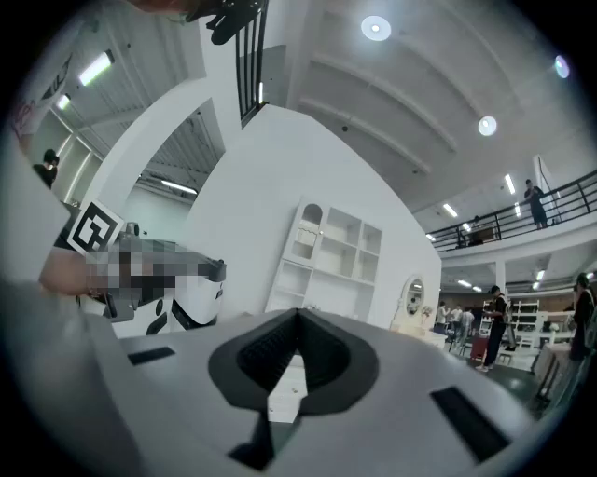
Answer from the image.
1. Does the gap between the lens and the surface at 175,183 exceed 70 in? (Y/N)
Y
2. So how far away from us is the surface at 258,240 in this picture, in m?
1.405
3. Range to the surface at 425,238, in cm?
198.4
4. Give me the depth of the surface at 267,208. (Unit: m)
1.492
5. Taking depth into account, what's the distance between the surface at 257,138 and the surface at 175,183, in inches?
99.2
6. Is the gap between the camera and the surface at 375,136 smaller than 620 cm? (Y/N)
Y
